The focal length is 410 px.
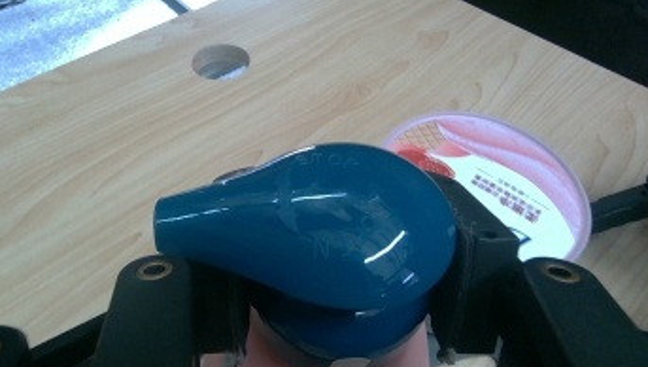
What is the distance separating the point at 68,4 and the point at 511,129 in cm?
173.7

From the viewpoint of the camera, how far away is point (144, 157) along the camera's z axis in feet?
0.912

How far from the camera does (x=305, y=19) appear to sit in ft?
1.303

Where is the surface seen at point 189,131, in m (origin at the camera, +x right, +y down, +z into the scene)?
(-0.099, -0.038, 0.296)

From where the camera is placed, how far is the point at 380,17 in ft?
1.335

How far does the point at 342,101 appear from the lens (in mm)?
329

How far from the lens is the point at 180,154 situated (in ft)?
0.925

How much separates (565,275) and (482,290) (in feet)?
0.045

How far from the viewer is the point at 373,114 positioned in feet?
1.057

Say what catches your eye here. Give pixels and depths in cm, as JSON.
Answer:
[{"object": "glossy blue teardrop cap", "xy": [310, 233], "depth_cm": 6.9}]

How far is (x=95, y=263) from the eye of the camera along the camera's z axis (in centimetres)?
22.7

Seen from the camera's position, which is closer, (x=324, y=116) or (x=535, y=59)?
(x=324, y=116)

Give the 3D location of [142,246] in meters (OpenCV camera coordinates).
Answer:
(-0.108, 0.038, 0.236)

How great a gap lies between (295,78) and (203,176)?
0.404 ft

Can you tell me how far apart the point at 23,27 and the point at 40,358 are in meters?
1.731

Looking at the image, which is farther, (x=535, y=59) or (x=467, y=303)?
(x=535, y=59)

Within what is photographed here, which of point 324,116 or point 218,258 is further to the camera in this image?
point 324,116

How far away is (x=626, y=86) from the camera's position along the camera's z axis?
14.49 inches
